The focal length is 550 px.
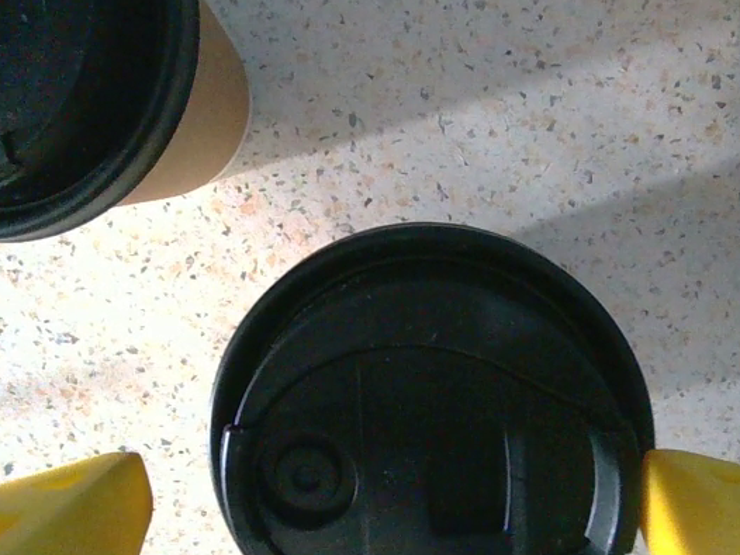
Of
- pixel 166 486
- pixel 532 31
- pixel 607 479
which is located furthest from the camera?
pixel 166 486

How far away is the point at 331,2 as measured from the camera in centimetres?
19.1

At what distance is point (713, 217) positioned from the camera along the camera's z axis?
0.607 feet

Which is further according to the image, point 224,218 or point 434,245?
point 224,218

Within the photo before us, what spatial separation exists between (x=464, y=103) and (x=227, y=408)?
0.438 feet

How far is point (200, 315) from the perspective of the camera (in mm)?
205

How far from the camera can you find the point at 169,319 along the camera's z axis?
0.207 m

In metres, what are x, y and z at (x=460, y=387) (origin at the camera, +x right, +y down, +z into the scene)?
(0.016, 0.019, 0.095)

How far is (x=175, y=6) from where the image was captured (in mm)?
105

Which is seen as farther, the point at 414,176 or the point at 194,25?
the point at 414,176

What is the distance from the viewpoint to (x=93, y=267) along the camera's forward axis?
20.7cm

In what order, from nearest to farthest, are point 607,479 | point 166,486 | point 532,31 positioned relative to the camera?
point 607,479
point 532,31
point 166,486

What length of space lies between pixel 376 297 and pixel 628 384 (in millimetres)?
50

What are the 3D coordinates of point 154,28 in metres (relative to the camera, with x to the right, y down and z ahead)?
(-0.041, -0.047, 0.105)

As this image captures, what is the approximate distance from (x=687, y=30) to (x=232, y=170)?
0.535 ft

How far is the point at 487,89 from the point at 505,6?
2.8 cm

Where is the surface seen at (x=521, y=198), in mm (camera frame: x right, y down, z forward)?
(53, -28, 191)

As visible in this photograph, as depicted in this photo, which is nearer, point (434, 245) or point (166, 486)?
point (434, 245)

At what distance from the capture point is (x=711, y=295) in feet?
0.616

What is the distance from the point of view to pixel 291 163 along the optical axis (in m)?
0.197

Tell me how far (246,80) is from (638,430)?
0.162 metres

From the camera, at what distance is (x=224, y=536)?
21.3 centimetres

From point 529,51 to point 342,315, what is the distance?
13.6cm
